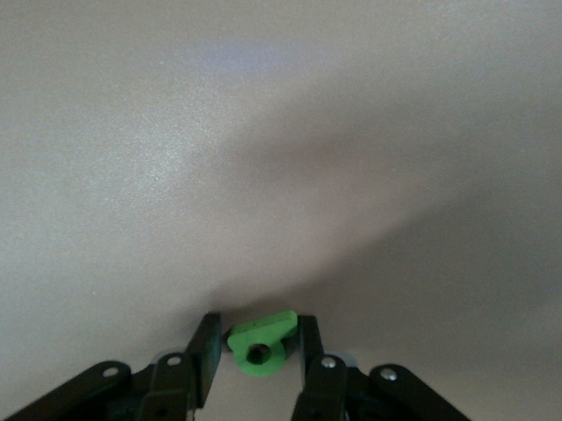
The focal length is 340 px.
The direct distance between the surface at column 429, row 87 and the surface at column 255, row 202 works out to 0.08 metres.
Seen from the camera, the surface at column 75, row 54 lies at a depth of 0.14 metres.
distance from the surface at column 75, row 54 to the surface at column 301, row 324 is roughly 0.15 metres
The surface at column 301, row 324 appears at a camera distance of 0.15 metres.
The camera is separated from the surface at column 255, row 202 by 0.15 metres.
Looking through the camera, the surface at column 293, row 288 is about 0.15 metres away.
